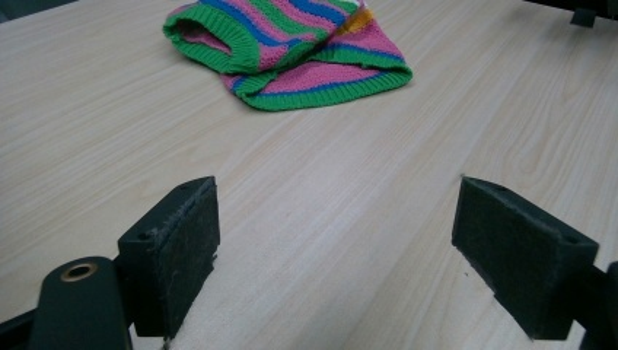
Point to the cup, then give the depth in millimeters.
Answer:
no cup visible
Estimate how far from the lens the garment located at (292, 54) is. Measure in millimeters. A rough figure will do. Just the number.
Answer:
269
